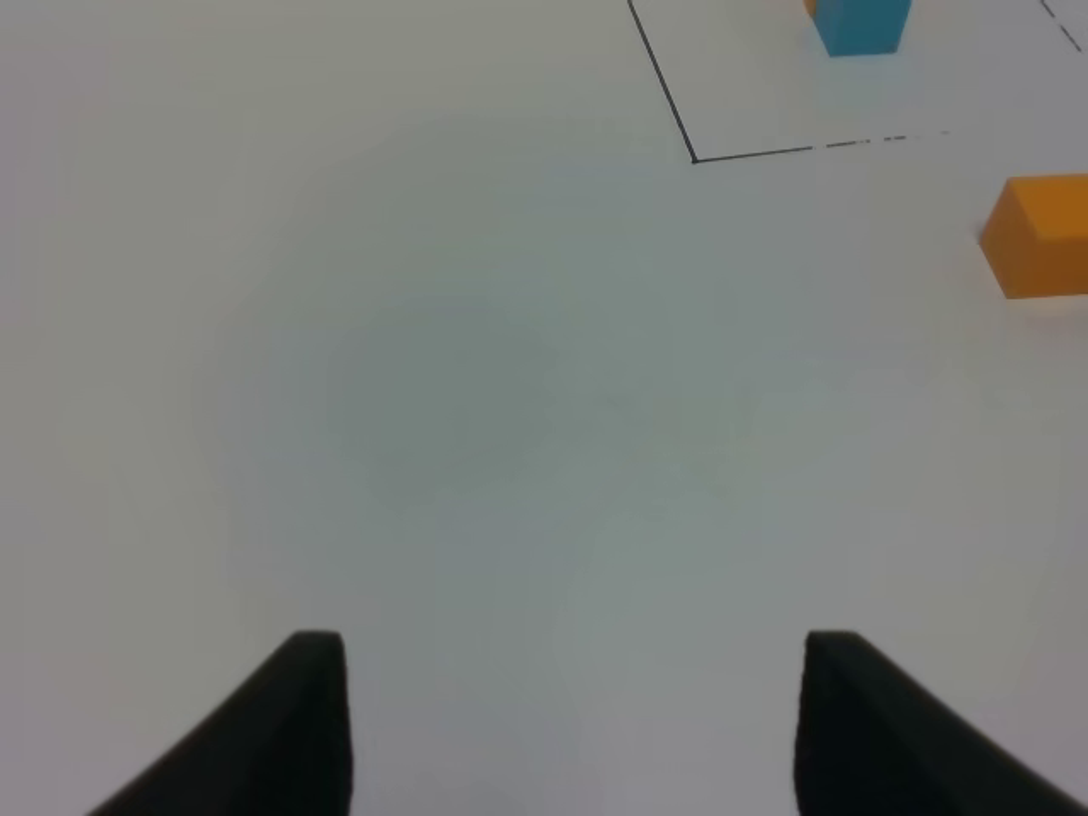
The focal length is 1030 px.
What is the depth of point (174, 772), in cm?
8.5
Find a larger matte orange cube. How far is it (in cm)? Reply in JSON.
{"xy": [1041, 235], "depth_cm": 36.8}
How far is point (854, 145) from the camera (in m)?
0.445
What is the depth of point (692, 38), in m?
0.502
